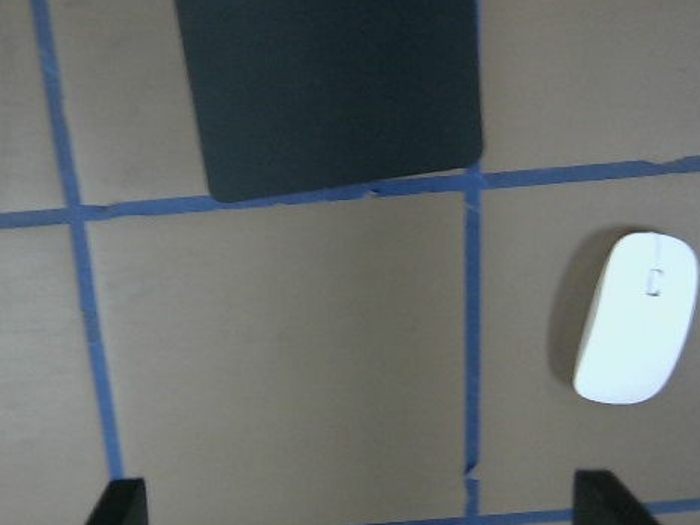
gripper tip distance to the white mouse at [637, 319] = 32 centimetres.
